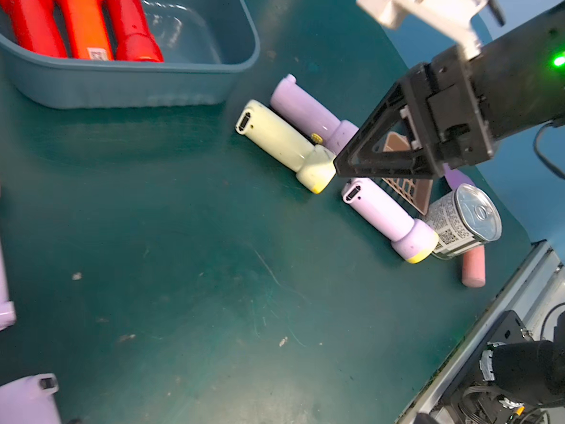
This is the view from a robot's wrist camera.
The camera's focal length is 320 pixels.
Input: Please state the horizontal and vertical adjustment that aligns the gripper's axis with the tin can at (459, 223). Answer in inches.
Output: right 9.7; down 3.0
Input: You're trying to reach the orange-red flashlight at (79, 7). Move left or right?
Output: left
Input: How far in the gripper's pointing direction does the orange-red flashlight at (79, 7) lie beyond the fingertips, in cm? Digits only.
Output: 27.8
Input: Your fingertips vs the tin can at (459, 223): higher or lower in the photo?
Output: lower
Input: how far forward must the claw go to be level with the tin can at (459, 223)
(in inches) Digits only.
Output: 10.7
